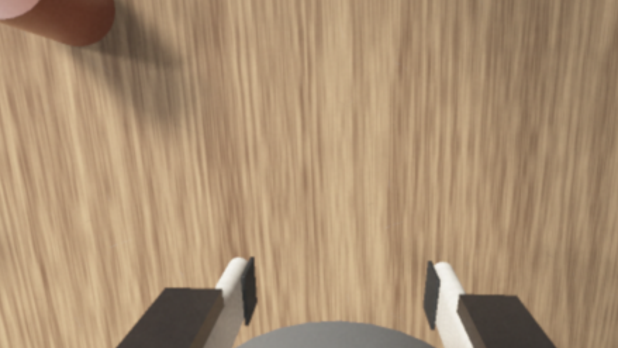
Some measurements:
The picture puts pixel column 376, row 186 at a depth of 25 cm.
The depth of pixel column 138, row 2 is 23 cm.
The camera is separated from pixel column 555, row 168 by 25 cm.
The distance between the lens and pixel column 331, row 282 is 26 cm.
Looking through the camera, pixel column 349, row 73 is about 24 cm away.
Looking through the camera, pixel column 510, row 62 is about 24 cm away.
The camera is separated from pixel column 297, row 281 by 26 cm.
